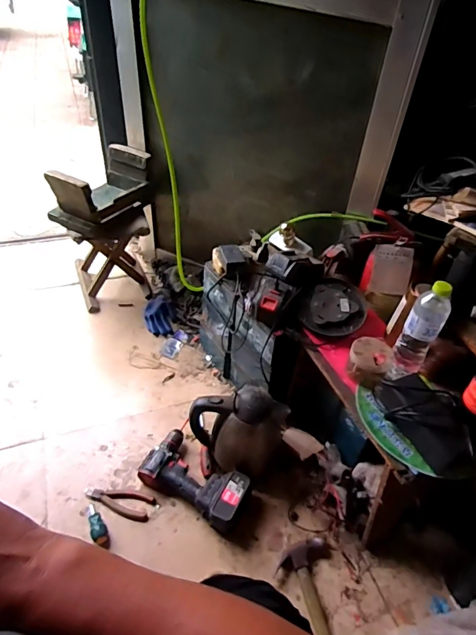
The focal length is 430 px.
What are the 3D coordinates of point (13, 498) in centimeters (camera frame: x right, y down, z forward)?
(-48.4, 39.4, 94.9)

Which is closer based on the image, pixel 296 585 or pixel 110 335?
pixel 296 585

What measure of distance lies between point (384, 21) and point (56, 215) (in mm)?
934

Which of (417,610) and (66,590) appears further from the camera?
(417,610)

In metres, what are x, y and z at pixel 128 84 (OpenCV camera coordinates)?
(-0.306, -0.656, 1.236)

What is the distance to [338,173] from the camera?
3.803 ft

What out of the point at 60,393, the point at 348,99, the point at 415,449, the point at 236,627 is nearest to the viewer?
the point at 236,627

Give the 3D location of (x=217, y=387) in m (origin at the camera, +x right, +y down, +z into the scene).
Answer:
(-0.056, 0.200, 1.220)

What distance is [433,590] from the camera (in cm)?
86.4

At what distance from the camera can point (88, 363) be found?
1250mm

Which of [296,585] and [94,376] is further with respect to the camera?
[94,376]

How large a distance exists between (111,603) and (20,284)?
139.2 centimetres

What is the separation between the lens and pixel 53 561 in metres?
0.317

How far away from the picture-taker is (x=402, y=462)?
73.8 cm

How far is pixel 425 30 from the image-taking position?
0.810 metres

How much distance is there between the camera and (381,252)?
97.3 centimetres

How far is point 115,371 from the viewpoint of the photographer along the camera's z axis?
4.024 ft

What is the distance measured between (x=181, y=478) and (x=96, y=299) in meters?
0.704

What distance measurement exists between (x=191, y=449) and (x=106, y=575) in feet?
2.460

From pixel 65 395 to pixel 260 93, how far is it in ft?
3.101

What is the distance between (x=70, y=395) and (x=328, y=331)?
2.300 ft

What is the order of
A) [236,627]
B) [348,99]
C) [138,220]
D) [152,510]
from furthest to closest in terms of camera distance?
[138,220] > [348,99] > [152,510] > [236,627]

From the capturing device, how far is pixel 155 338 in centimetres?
133.0
